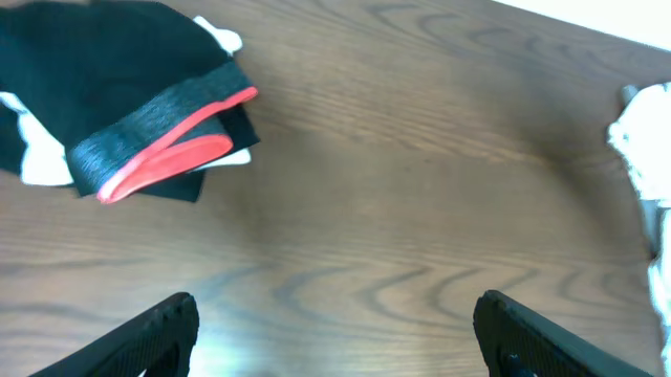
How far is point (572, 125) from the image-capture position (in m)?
0.648

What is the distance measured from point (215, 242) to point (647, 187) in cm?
78.2

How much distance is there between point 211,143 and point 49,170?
0.152 m

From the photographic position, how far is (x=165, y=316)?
7.8 cm

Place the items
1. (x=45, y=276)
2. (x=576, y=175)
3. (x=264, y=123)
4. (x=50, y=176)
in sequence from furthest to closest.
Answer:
(x=576, y=175) → (x=264, y=123) → (x=45, y=276) → (x=50, y=176)

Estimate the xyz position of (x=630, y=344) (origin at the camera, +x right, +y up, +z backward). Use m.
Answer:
(0.479, -0.254, -0.552)

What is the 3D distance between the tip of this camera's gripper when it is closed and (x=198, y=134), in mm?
301

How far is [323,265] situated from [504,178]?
0.342 m

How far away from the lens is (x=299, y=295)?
0.424 metres

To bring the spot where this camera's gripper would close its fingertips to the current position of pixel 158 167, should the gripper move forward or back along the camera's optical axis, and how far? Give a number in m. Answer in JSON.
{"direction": "forward", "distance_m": 0.241}

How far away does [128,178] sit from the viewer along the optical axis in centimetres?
32.0

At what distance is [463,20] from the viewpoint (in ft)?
2.085

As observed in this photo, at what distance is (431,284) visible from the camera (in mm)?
479

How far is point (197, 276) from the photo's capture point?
15.62 inches

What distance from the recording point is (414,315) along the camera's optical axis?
0.461m

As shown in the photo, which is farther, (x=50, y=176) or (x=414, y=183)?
(x=414, y=183)

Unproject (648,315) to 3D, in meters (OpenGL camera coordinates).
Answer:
(0.532, -0.217, -0.578)

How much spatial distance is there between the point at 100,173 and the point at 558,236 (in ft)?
2.117

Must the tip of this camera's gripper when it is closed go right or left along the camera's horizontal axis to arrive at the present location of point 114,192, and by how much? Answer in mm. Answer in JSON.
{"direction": "left", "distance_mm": 204}

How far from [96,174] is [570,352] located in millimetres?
345

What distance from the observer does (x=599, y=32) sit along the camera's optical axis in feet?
2.452

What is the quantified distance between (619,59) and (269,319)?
89.5 centimetres

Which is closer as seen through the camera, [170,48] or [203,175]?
[170,48]

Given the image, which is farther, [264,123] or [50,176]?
[264,123]

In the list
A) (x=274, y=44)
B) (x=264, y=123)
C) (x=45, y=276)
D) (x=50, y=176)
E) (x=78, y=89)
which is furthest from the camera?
(x=274, y=44)

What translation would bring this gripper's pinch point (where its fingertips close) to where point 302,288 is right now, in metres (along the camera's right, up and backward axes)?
(-0.044, -0.091, -0.333)

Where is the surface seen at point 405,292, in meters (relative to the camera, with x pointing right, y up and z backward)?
(0.092, -0.142, -0.465)
